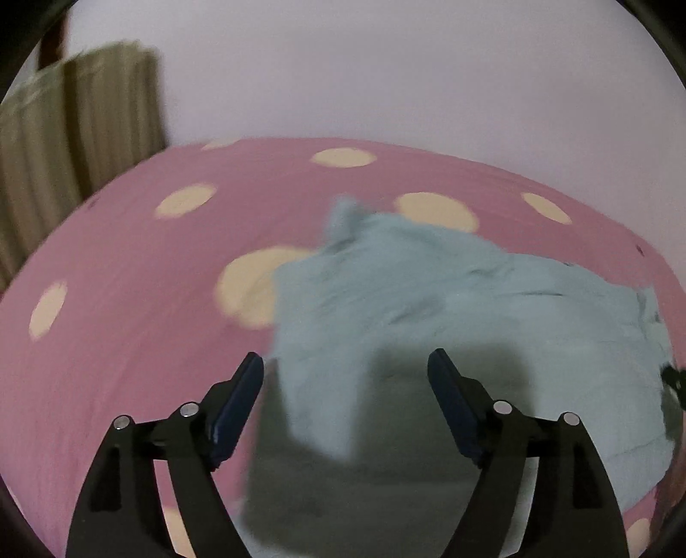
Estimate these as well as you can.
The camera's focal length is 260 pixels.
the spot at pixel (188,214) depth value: 0.332 m
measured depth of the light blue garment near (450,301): 0.199 m
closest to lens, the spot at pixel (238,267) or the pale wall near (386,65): the spot at pixel (238,267)
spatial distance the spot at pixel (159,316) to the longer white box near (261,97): longer white box not found
